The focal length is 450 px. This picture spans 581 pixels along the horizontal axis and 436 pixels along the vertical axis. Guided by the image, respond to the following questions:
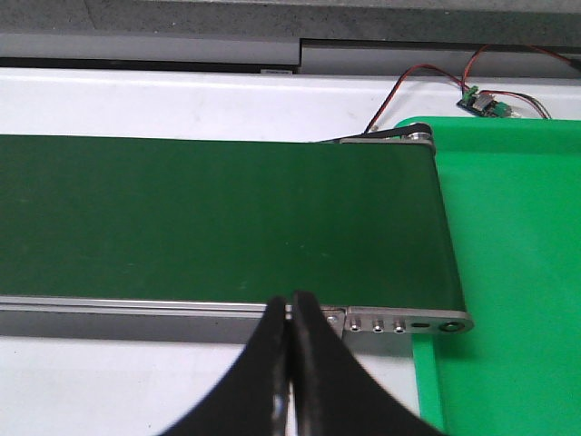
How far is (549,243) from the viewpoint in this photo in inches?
15.24

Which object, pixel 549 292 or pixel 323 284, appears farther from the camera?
pixel 549 292

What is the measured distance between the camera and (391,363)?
1.081ft

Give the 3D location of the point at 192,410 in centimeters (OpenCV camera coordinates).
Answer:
(-1.4, 3.0, 6.6)

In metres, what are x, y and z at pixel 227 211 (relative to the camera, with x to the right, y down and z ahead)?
(-0.045, 0.003, 0.333)

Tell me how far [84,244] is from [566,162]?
17.46 inches

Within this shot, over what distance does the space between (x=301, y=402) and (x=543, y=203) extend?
0.403 m

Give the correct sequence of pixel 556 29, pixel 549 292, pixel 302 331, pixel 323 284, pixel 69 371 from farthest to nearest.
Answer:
1. pixel 556 29
2. pixel 549 292
3. pixel 69 371
4. pixel 323 284
5. pixel 302 331

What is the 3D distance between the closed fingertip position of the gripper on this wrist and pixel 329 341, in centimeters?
3.0

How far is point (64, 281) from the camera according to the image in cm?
29.8

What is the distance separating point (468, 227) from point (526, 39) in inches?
9.17

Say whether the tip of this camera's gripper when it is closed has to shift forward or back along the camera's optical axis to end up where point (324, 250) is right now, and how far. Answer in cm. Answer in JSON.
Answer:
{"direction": "forward", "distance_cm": 19.5}

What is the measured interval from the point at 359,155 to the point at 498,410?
0.680 feet

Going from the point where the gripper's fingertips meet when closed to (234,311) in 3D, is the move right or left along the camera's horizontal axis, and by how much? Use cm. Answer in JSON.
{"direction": "left", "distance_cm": 3.7}

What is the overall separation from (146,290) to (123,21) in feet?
1.073

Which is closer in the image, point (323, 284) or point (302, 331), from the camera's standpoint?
point (302, 331)

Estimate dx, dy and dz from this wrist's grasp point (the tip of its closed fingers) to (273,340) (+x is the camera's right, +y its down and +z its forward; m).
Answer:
(-0.006, -0.006, -0.029)

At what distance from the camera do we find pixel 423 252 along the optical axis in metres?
0.310

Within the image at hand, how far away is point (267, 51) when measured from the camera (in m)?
0.529

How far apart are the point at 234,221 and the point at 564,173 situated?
12.94 inches

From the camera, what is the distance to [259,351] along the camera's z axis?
0.084 m

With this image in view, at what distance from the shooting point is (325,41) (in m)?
0.518

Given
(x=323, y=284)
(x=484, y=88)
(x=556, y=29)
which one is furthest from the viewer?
(x=484, y=88)

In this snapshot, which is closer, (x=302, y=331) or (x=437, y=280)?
(x=302, y=331)

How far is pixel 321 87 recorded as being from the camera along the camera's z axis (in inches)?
20.70

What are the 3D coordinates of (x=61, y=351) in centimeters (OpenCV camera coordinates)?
(-16.8, 10.7, 33.5)

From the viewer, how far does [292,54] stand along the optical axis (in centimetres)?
53.1
